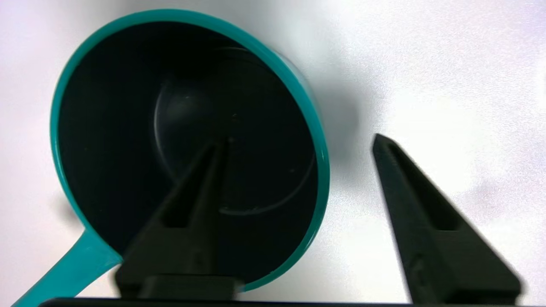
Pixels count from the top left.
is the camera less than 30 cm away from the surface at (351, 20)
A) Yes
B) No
A
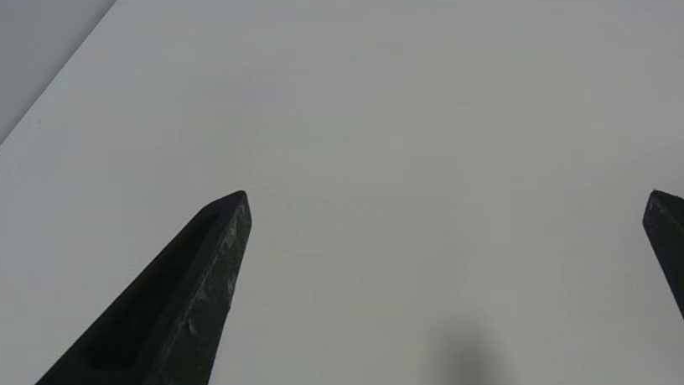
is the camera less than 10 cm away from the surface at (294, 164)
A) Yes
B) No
B
